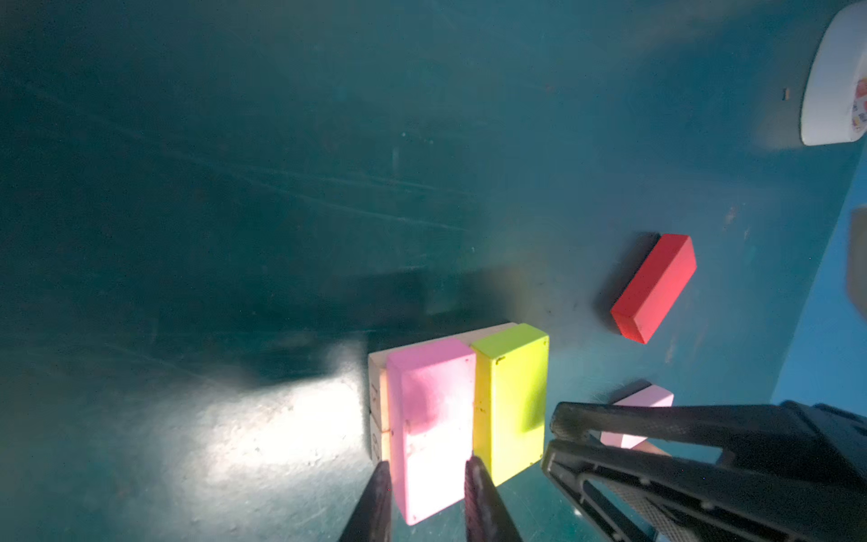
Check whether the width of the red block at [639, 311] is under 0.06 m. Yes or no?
yes
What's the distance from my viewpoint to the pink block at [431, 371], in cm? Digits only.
10.2
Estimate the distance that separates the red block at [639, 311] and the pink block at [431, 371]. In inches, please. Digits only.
5.8
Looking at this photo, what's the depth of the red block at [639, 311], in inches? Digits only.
7.1
